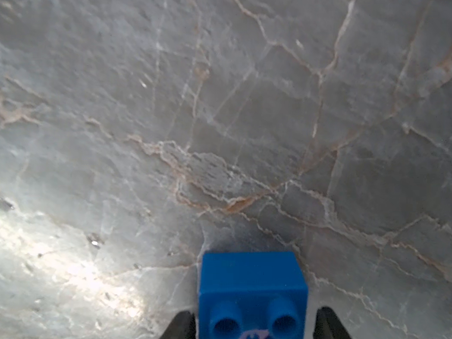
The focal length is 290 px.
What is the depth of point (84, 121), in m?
0.084
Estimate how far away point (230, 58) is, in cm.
8.5
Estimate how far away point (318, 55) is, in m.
0.088
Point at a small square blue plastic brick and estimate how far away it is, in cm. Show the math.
Location: (253, 286)
Edge pixels: (199, 322), (304, 322)
Span in pixels = 304 - 199 = 105 px
Physical span: about 3.0 cm
Depth = focal length * physical span / span in pixels = 290 * 3.0 / 105 = 8.3 cm
